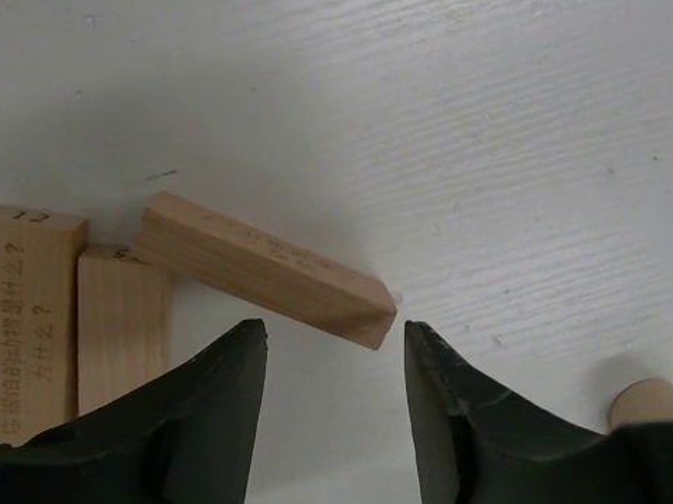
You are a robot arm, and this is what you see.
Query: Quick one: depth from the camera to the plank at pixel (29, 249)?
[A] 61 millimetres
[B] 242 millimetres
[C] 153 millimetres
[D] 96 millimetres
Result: C
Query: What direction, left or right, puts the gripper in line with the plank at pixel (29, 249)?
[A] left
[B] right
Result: A
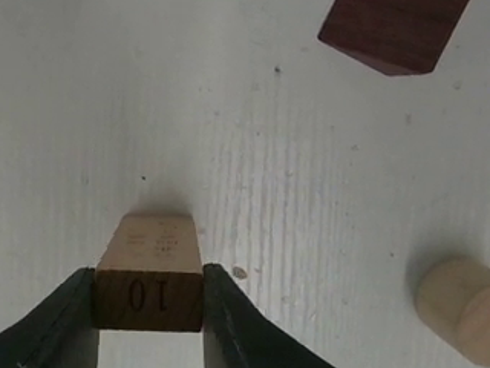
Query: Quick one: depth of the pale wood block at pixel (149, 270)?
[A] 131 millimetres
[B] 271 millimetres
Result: A
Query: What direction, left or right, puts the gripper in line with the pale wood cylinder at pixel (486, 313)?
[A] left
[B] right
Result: B
